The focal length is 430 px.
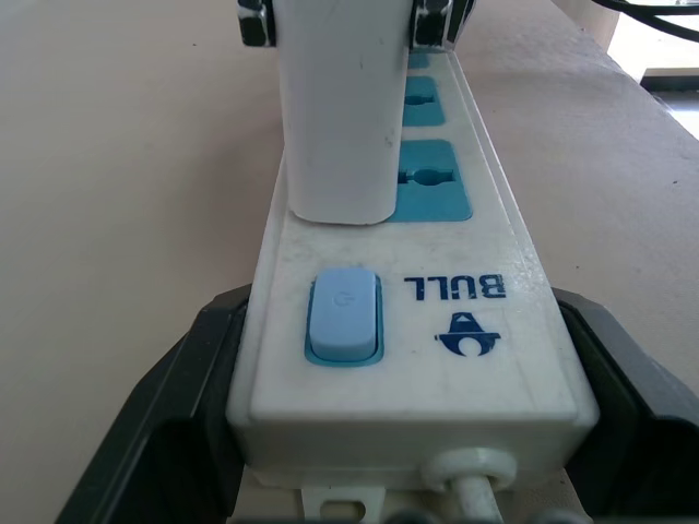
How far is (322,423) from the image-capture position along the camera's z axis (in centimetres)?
6.4

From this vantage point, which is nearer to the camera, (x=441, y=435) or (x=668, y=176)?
(x=441, y=435)

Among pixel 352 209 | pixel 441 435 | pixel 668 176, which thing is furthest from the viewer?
pixel 668 176

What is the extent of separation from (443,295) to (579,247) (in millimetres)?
76

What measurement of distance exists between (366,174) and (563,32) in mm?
240

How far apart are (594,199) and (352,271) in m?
0.111

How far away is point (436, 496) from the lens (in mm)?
79

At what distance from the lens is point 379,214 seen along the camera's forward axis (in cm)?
9.1

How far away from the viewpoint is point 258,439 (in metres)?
0.067

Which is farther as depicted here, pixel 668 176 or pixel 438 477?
pixel 668 176

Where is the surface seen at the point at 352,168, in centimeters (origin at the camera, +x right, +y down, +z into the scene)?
(0.0, -1.9, 8.7)

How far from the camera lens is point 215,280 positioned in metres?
0.125

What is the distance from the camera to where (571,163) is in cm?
16.4

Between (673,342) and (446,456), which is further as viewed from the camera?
(673,342)

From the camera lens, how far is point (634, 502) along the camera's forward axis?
0.062m

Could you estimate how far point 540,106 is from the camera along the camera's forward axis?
0.196 meters

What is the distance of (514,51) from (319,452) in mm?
245

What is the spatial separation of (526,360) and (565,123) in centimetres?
15.2

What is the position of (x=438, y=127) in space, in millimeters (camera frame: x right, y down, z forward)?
(25, -39, 122)

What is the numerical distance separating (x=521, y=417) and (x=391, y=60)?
0.062 metres

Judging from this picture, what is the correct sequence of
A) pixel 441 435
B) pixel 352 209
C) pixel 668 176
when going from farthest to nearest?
pixel 668 176, pixel 352 209, pixel 441 435

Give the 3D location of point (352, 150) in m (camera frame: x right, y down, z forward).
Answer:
(0.000, -0.023, 0.086)

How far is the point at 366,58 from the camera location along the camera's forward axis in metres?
0.073
